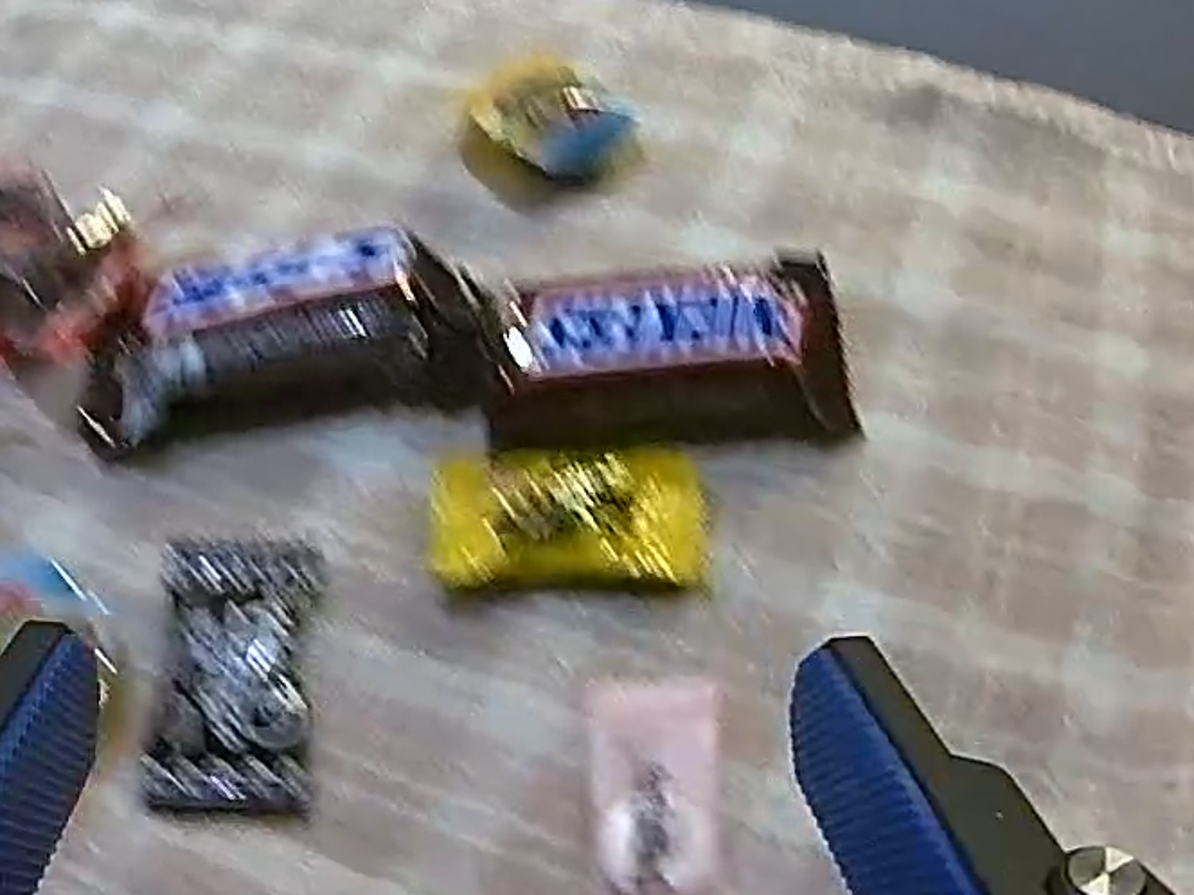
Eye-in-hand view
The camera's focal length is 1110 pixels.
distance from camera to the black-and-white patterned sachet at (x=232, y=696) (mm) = 177
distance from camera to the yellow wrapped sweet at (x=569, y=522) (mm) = 192
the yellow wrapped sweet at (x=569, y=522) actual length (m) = 0.05
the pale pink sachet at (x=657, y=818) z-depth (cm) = 16
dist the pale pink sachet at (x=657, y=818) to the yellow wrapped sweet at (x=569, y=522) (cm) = 5
